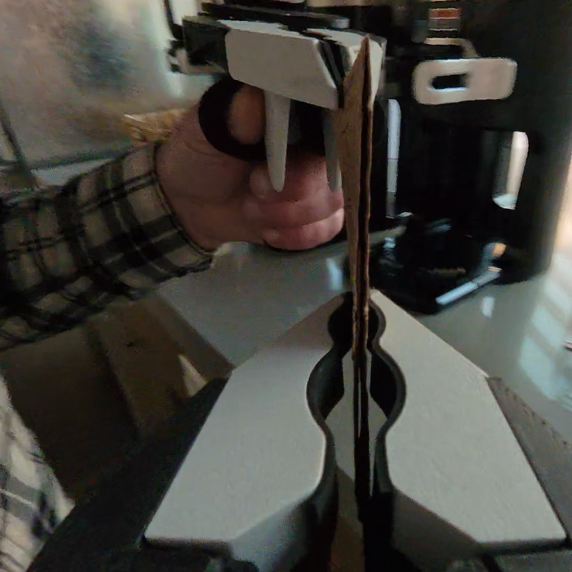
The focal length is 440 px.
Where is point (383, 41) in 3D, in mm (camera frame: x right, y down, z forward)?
(54, -123, 238)

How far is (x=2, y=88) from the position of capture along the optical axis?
1.22 m

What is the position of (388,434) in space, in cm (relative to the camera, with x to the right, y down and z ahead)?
(1.9, 2.8, 7.6)

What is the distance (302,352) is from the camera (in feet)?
0.33

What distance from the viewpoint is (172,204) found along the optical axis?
303mm

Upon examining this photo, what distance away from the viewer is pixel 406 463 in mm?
70

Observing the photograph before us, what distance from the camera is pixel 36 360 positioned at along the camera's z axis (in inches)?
92.95

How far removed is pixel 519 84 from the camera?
45.3cm

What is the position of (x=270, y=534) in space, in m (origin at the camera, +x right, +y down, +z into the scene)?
(-0.002, 0.038, 0.063)

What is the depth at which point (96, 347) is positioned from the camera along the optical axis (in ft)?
7.15

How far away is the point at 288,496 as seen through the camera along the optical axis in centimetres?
6.7

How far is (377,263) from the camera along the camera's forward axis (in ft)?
1.96
